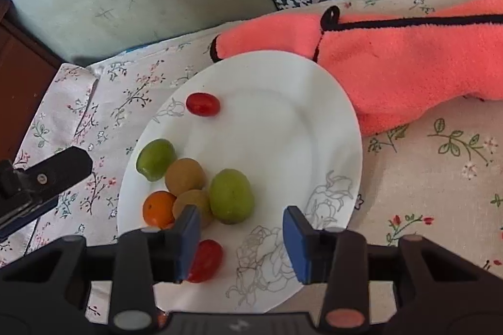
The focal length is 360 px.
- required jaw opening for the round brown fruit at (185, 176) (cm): 2.9
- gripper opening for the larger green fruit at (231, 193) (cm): 2.8
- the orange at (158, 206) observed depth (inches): 9.9
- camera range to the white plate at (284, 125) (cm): 25.2
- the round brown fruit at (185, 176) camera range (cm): 25.3
